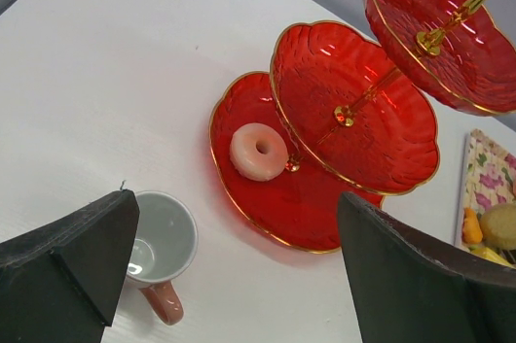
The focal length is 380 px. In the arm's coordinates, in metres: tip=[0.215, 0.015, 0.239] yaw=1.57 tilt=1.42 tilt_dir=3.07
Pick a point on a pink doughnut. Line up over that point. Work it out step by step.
Pink doughnut: pixel (258, 150)
Spot straight below the gripper: (150, 276)
Error right in the picture ≈ 0.111 m
Error up in the picture ≈ 0.164 m
Picture right, in the arm's axes = (cos(yaw), sin(yaw)) = (cos(1.57), sin(1.57)) = (0.001, 1.000)
Picture up, in the arm's axes = (-sin(yaw), cos(yaw)) = (-1.000, 0.001)
Move = error right * picture right + error up * picture up = 0.111 * (0.001, 1.000) + 0.164 * (-1.000, 0.001) = (-0.164, 0.111) m
New position = tip + move = (0.215, 0.015) + (-0.164, 0.111) = (0.051, 0.126) m
Distance to move = sqrt((-0.164)^2 + 0.111^2) = 0.198 m
Already lined up (within 0.02 m)? 0.198 >= 0.02, so no
